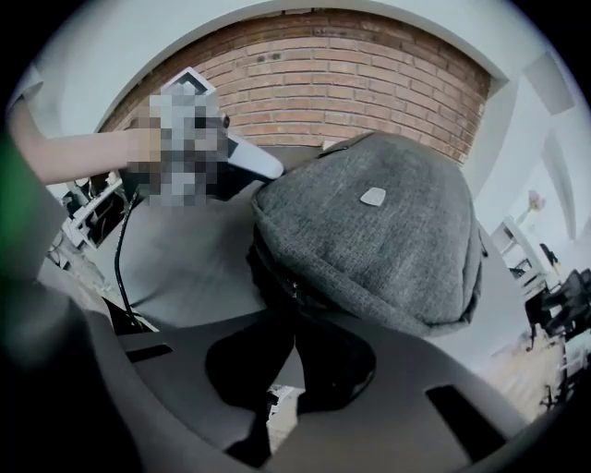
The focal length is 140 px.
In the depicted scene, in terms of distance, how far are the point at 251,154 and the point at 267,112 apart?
65.6 centimetres

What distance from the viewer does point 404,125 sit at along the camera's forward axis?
1.453 feet

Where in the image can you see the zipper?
(276, 276)

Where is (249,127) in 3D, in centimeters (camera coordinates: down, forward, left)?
(-57.4, 60.1, 24.4)

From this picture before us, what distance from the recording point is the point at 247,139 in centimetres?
64.6

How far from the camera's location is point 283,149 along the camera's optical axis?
2.014 ft

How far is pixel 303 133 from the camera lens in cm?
59.1

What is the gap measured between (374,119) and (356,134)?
108 millimetres

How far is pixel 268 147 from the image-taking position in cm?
65.0

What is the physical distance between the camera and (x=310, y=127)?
56.2cm

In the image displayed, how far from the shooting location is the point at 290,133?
60.1 cm

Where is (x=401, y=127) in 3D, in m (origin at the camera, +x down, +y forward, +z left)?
(-0.515, 0.455, -0.487)

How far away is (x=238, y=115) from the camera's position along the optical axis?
21.79 inches
